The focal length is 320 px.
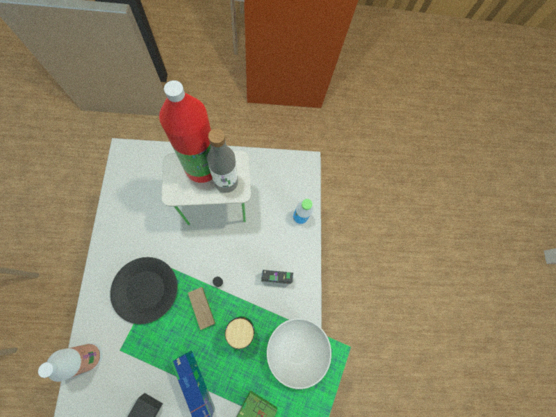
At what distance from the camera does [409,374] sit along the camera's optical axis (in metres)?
1.77

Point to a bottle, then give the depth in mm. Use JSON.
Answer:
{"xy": [302, 212], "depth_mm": 937}

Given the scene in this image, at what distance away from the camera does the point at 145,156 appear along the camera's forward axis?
1.08 meters

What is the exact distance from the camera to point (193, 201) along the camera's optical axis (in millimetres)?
799

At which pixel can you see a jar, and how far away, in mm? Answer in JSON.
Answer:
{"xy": [240, 332], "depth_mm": 807}

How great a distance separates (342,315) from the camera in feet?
6.03

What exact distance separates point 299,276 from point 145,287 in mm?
461

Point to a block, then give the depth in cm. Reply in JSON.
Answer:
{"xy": [201, 308], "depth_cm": 92.9}

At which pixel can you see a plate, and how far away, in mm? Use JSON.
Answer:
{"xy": [143, 290], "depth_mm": 949}

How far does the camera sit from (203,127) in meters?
0.60

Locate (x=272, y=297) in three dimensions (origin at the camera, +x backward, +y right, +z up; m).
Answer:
(-0.975, -0.016, -0.268)

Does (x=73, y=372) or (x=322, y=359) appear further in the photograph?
(x=322, y=359)

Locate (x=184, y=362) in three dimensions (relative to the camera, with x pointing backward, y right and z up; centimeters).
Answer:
(-82.3, -23.9, -39.3)

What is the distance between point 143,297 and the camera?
943mm

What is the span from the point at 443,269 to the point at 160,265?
5.568ft

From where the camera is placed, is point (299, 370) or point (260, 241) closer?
point (299, 370)

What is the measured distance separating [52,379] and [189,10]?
8.189ft

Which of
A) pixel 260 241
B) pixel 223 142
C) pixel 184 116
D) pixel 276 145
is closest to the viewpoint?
pixel 184 116

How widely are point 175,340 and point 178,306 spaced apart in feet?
0.30

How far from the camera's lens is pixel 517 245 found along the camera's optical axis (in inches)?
80.39

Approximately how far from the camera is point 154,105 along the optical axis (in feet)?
6.58
